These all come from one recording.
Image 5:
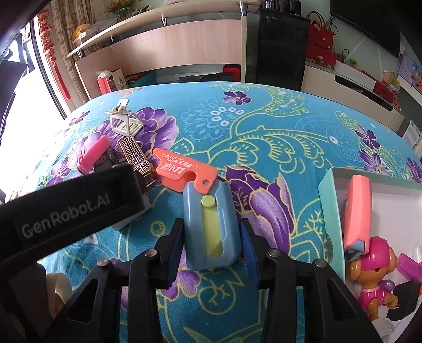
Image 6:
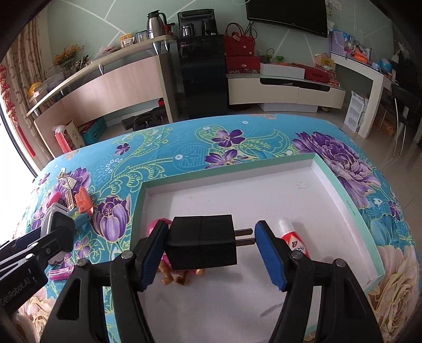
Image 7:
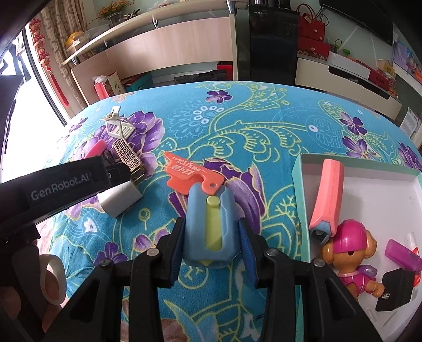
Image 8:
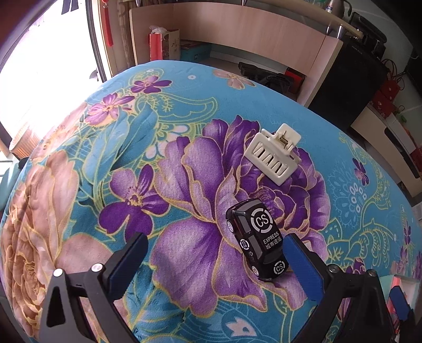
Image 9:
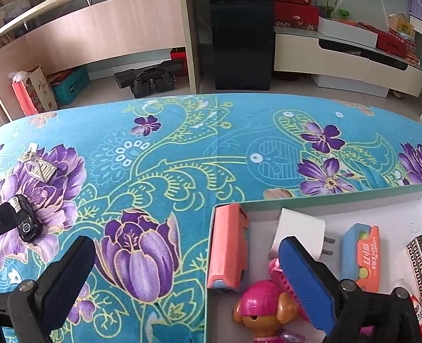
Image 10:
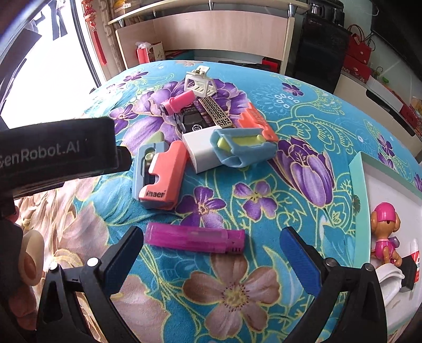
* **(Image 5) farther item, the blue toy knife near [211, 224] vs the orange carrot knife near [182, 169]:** the orange carrot knife
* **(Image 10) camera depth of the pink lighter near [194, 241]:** 11.8 cm
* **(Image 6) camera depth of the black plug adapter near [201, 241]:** 10.2 cm
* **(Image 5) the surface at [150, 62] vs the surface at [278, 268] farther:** the surface at [150, 62]
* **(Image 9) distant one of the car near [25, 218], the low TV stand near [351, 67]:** the low TV stand
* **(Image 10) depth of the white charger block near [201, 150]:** 14.7 cm
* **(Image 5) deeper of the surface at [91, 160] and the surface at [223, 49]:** the surface at [223, 49]
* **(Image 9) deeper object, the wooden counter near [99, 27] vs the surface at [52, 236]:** the wooden counter near [99, 27]
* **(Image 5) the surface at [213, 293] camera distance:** 9.4 cm
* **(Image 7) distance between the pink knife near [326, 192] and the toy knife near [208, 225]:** 9.1 cm
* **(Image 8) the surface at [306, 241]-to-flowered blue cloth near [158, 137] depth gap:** 2.8 cm
